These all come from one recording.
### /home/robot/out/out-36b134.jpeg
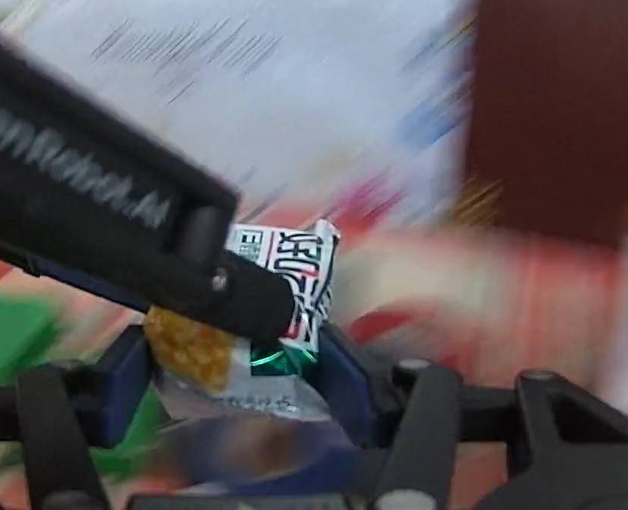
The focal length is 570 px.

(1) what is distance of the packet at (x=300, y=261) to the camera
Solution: 0.141 m.
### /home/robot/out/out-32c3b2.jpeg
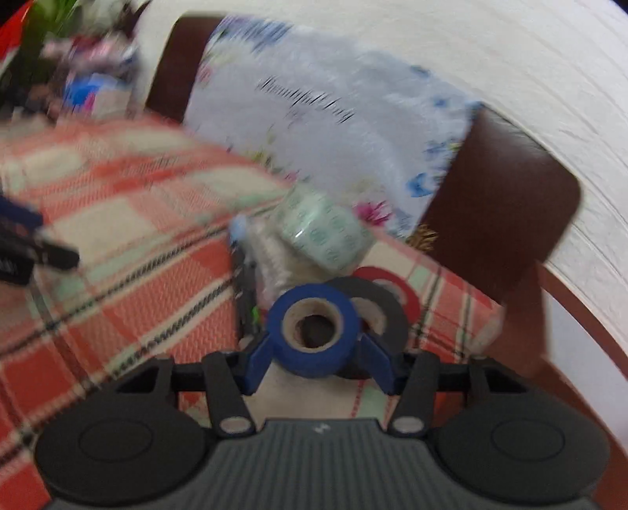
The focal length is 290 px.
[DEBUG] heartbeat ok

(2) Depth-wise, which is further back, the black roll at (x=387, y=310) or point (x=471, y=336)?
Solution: Point (x=471, y=336).
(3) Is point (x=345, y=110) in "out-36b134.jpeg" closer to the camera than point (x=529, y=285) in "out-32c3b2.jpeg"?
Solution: No.
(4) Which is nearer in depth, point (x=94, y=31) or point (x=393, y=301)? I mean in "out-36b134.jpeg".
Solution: Point (x=393, y=301).
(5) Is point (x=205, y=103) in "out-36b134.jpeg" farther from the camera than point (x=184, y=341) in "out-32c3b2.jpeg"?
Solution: Yes.
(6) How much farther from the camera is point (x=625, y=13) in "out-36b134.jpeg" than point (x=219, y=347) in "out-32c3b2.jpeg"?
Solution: 0.208 m.
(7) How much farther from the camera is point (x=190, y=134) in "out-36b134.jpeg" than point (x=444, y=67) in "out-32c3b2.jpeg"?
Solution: 0.185 m.
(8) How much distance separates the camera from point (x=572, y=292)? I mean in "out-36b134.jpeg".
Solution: 0.381 m.
